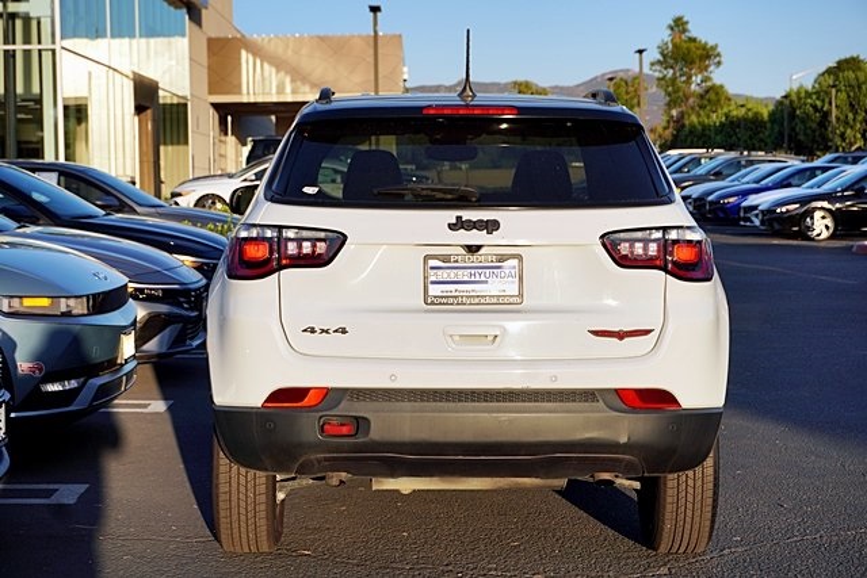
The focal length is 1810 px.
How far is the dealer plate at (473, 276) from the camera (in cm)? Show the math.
Endpoints: (424, 279), (522, 279)
Actual size: about 30.7 cm
Size in the image = 522 - 424 = 98 px
Distance from the camera = focal length * actual size / size in the image = 1810 * 30.7 / 98 = 567.0 cm
